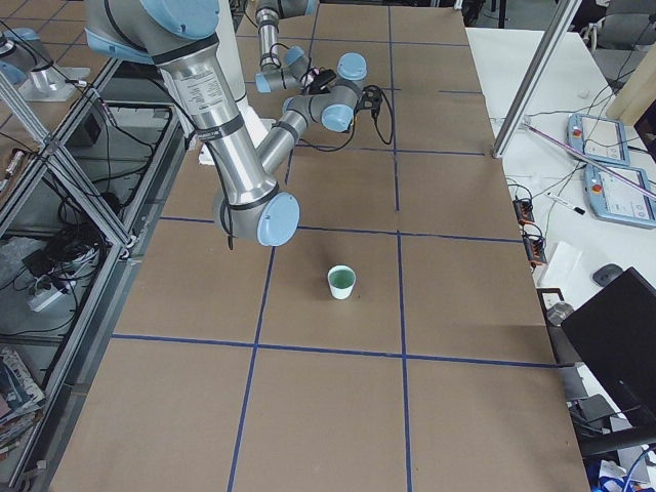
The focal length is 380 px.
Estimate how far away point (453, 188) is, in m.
1.36
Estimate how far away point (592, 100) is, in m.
1.80
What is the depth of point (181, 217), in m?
1.27
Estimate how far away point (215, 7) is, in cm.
59.7
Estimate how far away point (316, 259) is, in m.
1.18
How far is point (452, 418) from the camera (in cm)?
92.1
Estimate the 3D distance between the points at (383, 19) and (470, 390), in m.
1.93
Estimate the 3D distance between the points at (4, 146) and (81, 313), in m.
0.82
